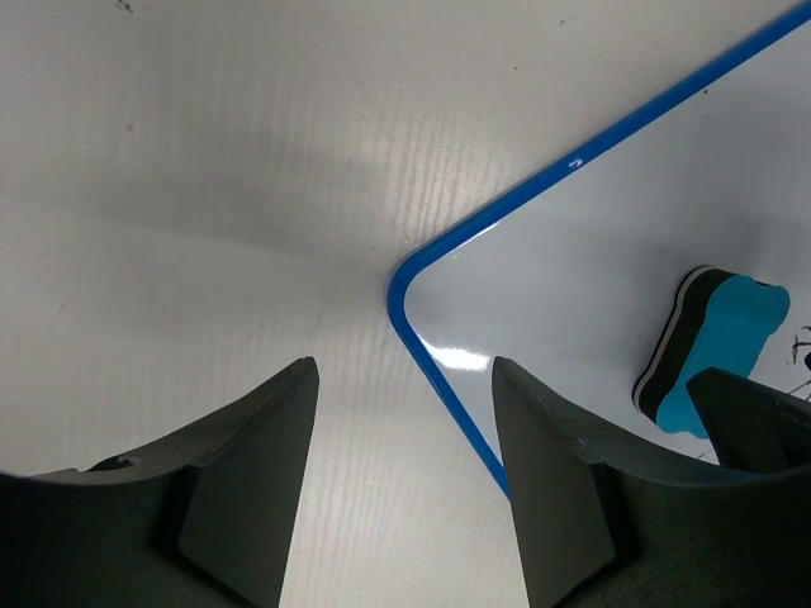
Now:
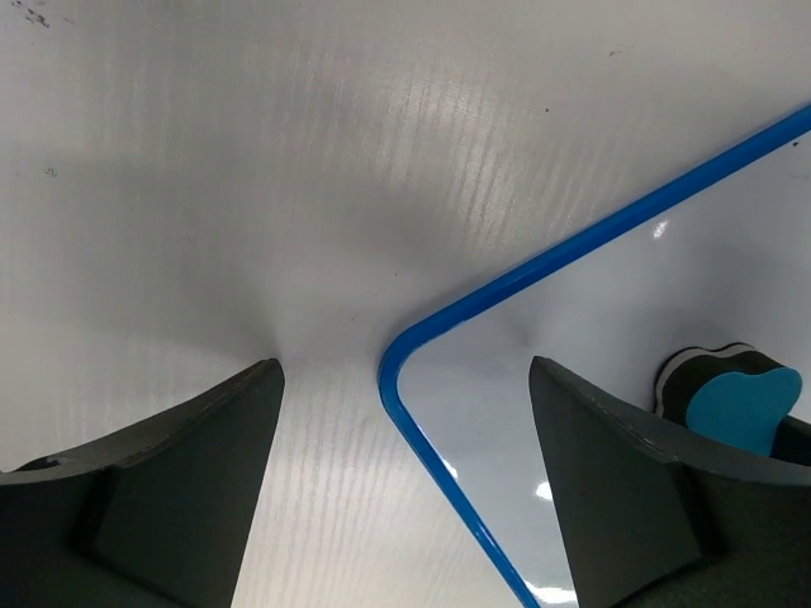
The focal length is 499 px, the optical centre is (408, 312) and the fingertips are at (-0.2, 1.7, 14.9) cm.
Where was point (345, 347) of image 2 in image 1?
[362, 277]
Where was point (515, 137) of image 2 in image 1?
[492, 91]
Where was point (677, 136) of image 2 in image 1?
[616, 86]
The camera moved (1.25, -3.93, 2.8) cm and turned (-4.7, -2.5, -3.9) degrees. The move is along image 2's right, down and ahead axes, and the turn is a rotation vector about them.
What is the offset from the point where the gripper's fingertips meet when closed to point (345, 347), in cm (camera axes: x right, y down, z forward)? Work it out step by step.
Match in image 1: (362, 277)
Lens distortion: small
Without the rotation = (362, 277) rotated by (4.7, 2.5, 3.9) degrees = (387, 233)
Shift in y = 233 - 347 = -114 px
Pixels from centre = 233 - 312 = -79 px
Depth = (focal length * move down - pixels from centre * move ahead) / shift = (499 * (-3.93) - (-79) * 2.8) / (-114) = (-1961.07 - (-221.2)) / (-114) = -1739.87 / (-114) = 15.3 cm
Right of the camera = (x - centre x) * depth / focal length = (345 - 408) * 15.3 / 499 = -1.9 cm
Down from the camera = (y - centre y) * depth / focal length = (347 - 312) * 15.3 / 499 = 1.1 cm
From the fingertips = (right, down, depth) - fingertips = (-1.9, 1.1, 15.3) - (-0.2, 1.7, 14.9) = (-1.7, -0.6, 0.4) cm
If I closed now, would that point be between the fingertips? maybe
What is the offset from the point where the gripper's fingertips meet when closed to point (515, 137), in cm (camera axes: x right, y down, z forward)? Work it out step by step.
Match in image 1: (492, 91)
Lens distortion: small
Without the rotation = (492, 91) rotated by (4.7, 2.5, 3.9) degrees = (536, 45)
Shift in y = 45 - 137 = -92 px
Pixels from centre = 45 - 312 = -267 px
Depth = (focal length * move down - pixels from centre * move ahead) / shift = (499 * (-3.93) - (-267) * 2.8) / (-92) = (-1961.07 - (-747.6)) / (-92) = -1213.47 / (-92) = 13.2 cm
Right of the camera = (x - centre x) * depth / focal length = (515 - 408) * 13.2 / 499 = 2.8 cm
Down from the camera = (y - centre y) * depth / focal length = (137 - 312) * 13.2 / 499 = -4.6 cm
From the fingertips = (right, down, depth) - fingertips = (2.8, -4.6, 13.2) - (-0.2, 1.7, 14.9) = (3.0, -6.3, -1.7) cm
If I closed now, would that point be between the fingertips? no
